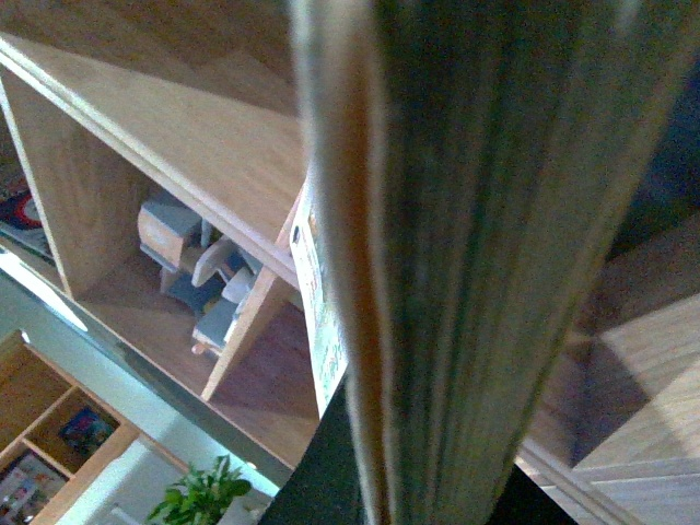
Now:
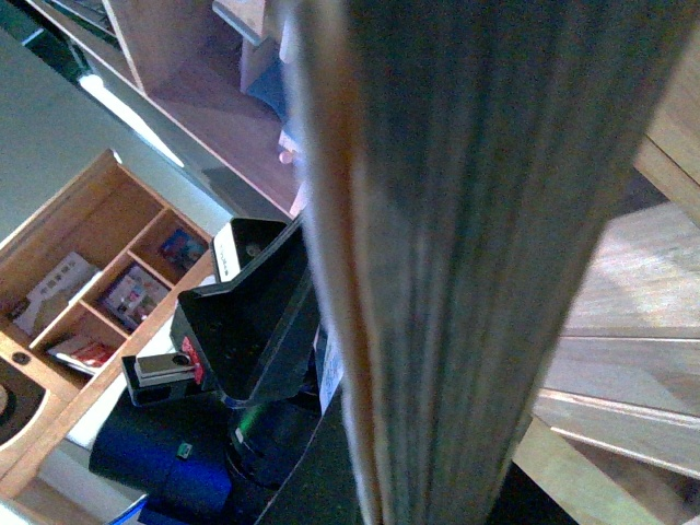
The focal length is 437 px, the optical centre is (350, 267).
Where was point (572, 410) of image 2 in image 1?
out of view
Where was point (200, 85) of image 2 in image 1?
[124, 288]
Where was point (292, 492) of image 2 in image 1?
on the gripper
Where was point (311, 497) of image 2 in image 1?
on the gripper
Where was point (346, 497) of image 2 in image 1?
on the gripper
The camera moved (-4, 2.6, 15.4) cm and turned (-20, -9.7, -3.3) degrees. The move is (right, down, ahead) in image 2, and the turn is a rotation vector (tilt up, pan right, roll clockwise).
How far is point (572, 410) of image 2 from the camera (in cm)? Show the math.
In image 1: out of view, so can't triangulate
Depth ≈ 69.7 cm
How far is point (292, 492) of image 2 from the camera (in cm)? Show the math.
In image 1: it moves with the camera, so can't triangulate
Depth ≈ 6.0 cm
